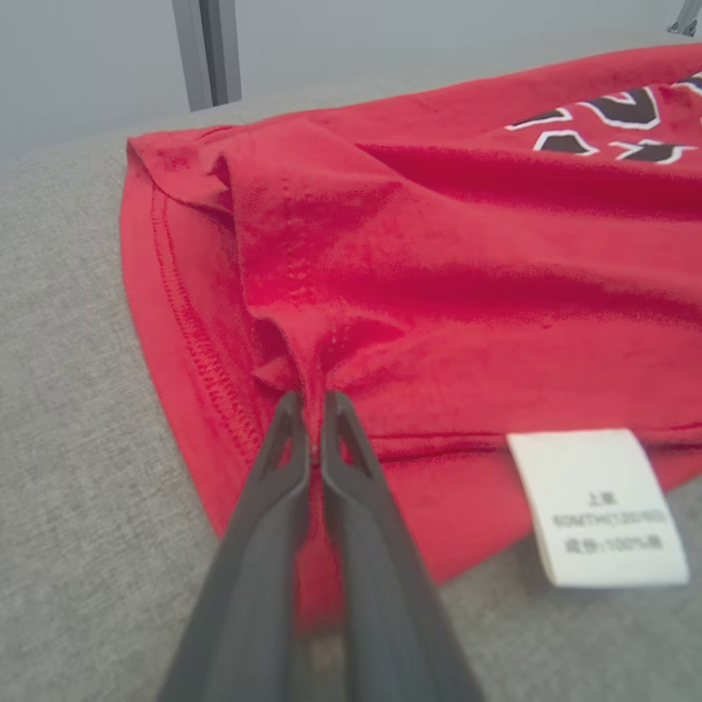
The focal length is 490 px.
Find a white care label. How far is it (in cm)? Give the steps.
Position in the image: (607, 534)
Opposite edges: (577, 431), (621, 587)
Apparent size = √((621 − 577)² + (587 − 431)²) = 162 px
Physical size ≈ 2.9 cm
Depth = focal length × physical size ÷ apparent size = 490 × 2.9 ÷ 162 = 8.8 cm
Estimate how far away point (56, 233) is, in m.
0.175
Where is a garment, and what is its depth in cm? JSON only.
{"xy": [616, 240], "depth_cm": 14.6}
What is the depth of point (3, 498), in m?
0.104
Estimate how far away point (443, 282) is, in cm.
11.8
